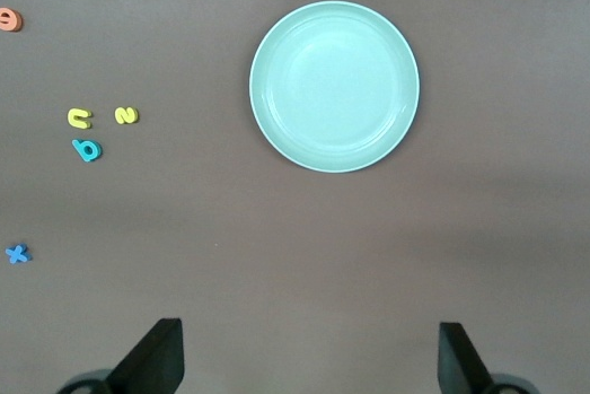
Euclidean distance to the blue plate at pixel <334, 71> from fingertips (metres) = 0.41
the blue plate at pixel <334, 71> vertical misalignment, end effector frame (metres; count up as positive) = 0.14
